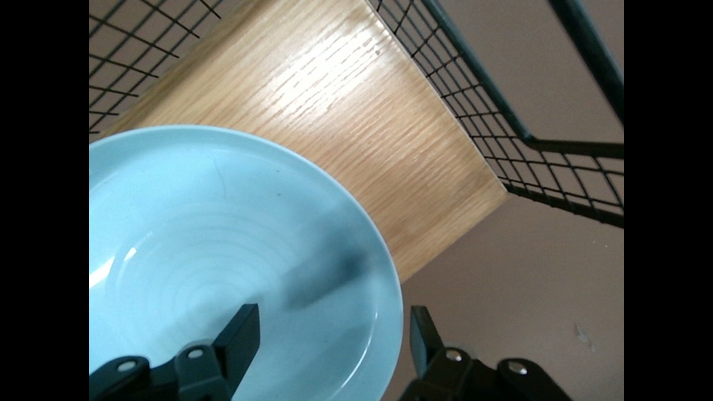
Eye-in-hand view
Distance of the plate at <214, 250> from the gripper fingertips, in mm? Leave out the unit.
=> 70
